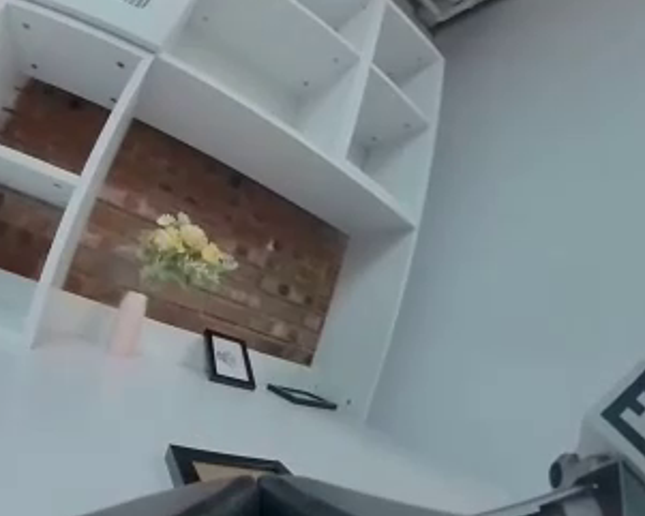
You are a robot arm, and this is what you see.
[INFO] deeper object, the spot at pixel (82, 270) vs the spot at pixel (425, 300): The spot at pixel (425, 300).
[INFO] deeper object, the spot at pixel (1, 108) vs the spot at pixel (425, 255): The spot at pixel (425, 255).
[INFO] deeper object, the spot at pixel (444, 435) vs the spot at pixel (5, 157): The spot at pixel (444, 435).
[INFO] measured distance the spot at pixel (425, 255) to the spot at pixel (444, 435): 59.6 cm.
[INFO] camera depth of the spot at pixel (511, 234): 94.8 cm.
[INFO] distance between the spot at pixel (511, 234) and the spot at pixel (82, 270): 115.1 cm.
